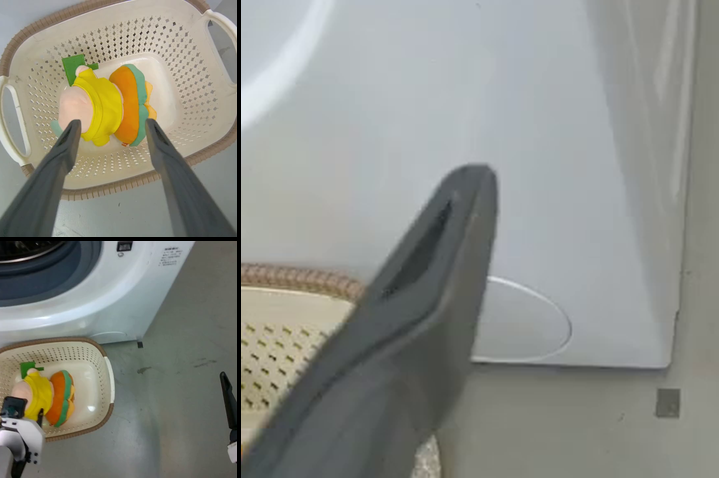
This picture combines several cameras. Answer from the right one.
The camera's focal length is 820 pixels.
- farther target (the spot at pixel (708, 97), the spot at pixel (422, 362)): The spot at pixel (708, 97)
- lens-to-spot at pixel (647, 314) distance: 47 centimeters
- distance from camera to the spot at pixel (709, 110): 69 centimeters
- less depth (the spot at pixel (574, 164) vs the spot at pixel (667, 420)): The spot at pixel (574, 164)
- the spot at pixel (392, 336) camera distance: 9 centimeters
- direct distance the spot at pixel (422, 362)–the spot at pixel (709, 110): 65 centimeters
